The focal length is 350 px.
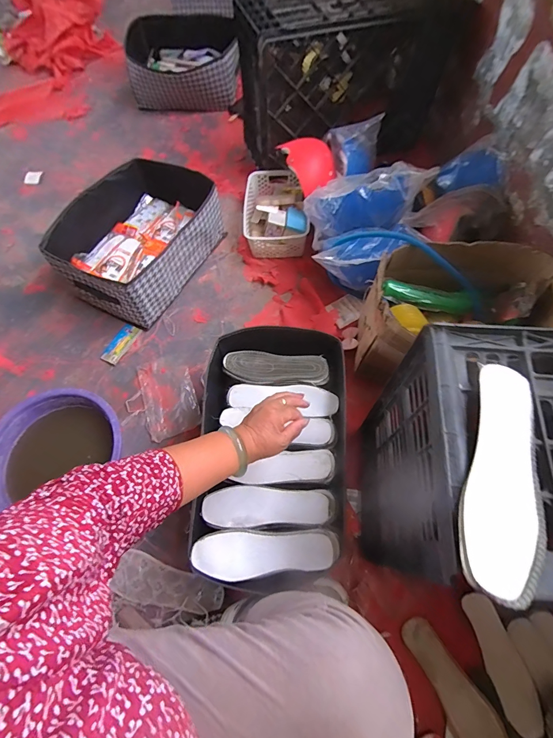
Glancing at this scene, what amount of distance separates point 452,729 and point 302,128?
1468 mm

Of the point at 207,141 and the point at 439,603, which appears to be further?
the point at 207,141

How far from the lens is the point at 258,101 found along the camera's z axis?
101.8cm

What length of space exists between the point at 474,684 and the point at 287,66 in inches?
56.84

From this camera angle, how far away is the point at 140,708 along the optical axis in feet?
0.778

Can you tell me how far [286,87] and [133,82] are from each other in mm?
748

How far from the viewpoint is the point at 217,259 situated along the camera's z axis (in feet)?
3.604

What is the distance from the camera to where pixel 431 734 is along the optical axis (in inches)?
23.64

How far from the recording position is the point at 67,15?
5.475ft

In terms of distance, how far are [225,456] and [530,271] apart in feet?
2.411

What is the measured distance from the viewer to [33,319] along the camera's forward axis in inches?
41.06

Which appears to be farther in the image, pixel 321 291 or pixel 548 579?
pixel 321 291

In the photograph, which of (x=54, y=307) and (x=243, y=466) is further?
(x=54, y=307)

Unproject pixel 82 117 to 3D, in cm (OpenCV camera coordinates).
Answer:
(-80.7, -104.3, 145.2)

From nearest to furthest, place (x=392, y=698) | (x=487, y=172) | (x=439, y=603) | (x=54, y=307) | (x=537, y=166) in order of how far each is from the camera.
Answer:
(x=392, y=698) → (x=439, y=603) → (x=537, y=166) → (x=487, y=172) → (x=54, y=307)

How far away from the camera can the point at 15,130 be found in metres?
1.465

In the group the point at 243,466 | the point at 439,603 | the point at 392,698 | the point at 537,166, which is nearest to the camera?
the point at 392,698

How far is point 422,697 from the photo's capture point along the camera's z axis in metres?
0.621

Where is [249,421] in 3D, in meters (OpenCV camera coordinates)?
(-0.039, 0.076, 0.513)

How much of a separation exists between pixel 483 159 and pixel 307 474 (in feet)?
3.035

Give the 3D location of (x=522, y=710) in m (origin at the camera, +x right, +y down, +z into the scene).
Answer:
(0.422, 0.587, 0.601)

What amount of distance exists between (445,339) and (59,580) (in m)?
0.423

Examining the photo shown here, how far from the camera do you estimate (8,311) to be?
41.70 inches
